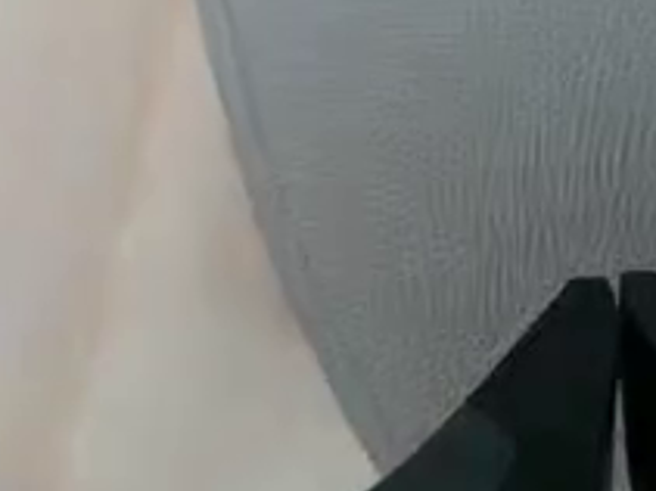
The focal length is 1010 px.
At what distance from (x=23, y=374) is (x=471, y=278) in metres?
0.064

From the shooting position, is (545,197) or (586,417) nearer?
(586,417)

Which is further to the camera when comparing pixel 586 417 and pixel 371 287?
pixel 371 287

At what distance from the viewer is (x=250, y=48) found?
130 millimetres

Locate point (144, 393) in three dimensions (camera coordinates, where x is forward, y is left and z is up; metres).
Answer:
(0.144, 0.024, -0.019)

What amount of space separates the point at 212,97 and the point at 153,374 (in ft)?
0.124

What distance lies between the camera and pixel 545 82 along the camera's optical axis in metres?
0.119

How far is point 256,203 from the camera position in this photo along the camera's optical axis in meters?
0.134

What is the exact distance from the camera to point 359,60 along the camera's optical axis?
0.126 metres

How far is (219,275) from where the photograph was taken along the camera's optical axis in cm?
13.9

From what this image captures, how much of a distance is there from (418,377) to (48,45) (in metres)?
0.066

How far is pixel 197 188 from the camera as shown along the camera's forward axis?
0.453ft

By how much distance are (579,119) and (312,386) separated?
0.164 feet

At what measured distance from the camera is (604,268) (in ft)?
0.390

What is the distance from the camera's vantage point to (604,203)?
0.118 m

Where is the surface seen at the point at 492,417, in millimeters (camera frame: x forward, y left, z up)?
(72, -12, -12)

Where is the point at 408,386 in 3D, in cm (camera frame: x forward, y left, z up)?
(13.0, -1.1, -1.8)

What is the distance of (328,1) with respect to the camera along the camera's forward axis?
0.126m

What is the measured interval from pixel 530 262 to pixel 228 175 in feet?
0.136

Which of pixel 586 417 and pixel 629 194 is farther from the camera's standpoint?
pixel 629 194

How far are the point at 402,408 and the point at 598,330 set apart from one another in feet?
0.155
